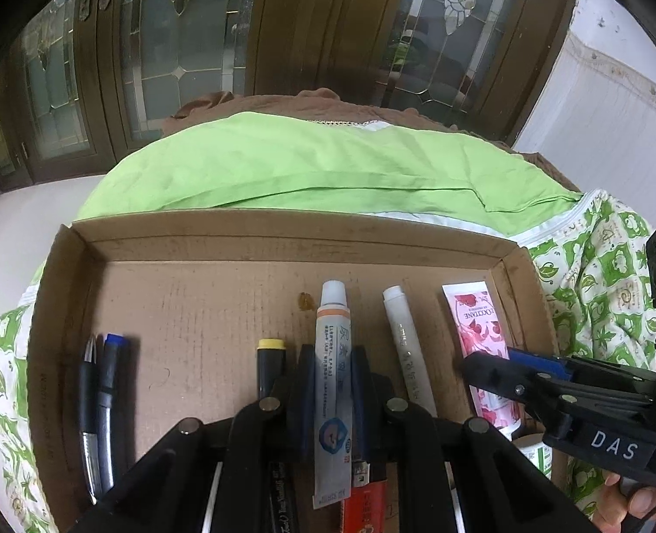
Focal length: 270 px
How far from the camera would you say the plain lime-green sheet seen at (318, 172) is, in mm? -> Close to 171 mm.
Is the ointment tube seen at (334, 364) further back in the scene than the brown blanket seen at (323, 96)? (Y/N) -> N
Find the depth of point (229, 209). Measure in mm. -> 120 mm or so.
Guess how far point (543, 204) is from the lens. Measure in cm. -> About 20.4 cm.
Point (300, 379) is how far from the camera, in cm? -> Approximately 9.1 cm.
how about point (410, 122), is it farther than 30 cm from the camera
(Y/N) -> Y
